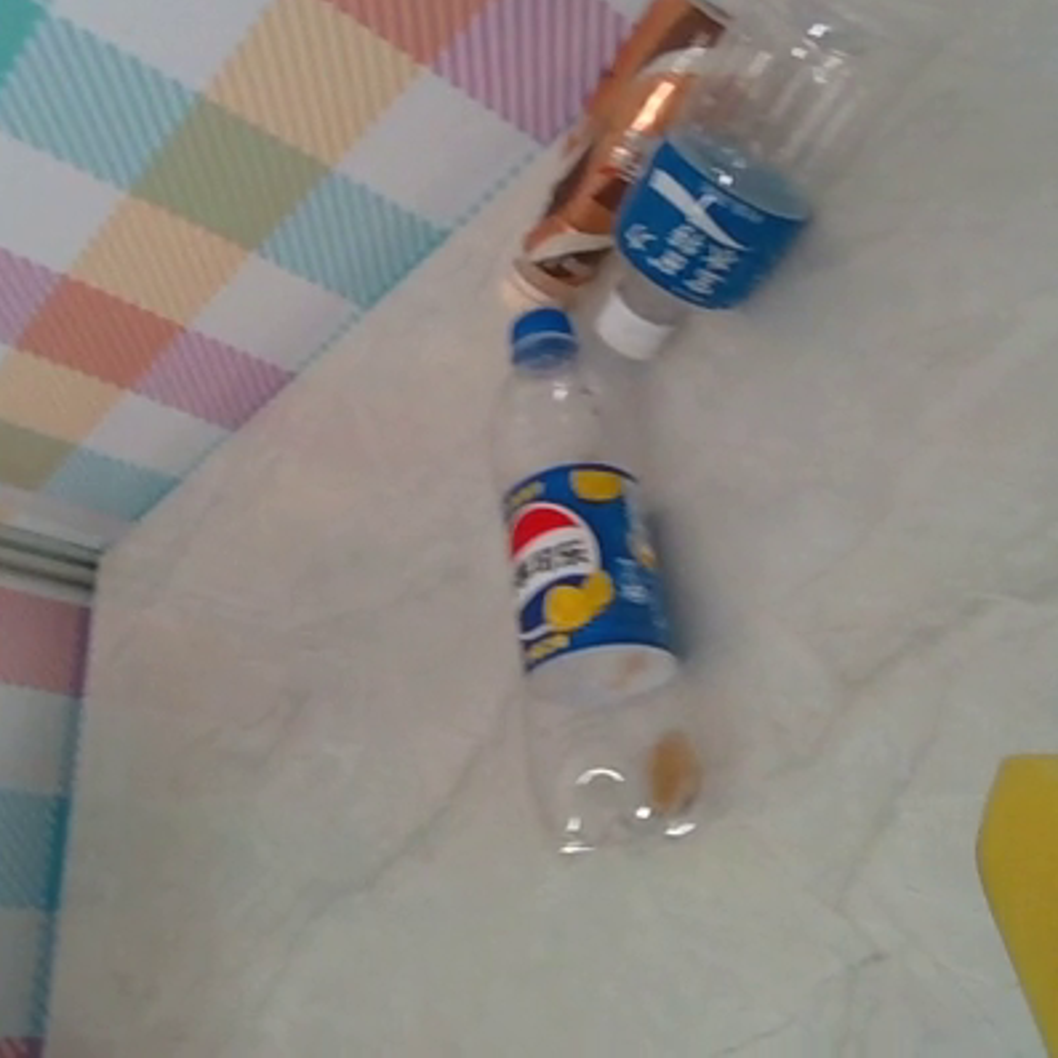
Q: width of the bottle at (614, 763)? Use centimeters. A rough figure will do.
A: Something like 5 centimeters.
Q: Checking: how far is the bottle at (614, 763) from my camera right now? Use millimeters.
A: Somewhere near 404 millimeters.
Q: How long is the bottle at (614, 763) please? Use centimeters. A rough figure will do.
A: It measures roughly 22 centimeters.
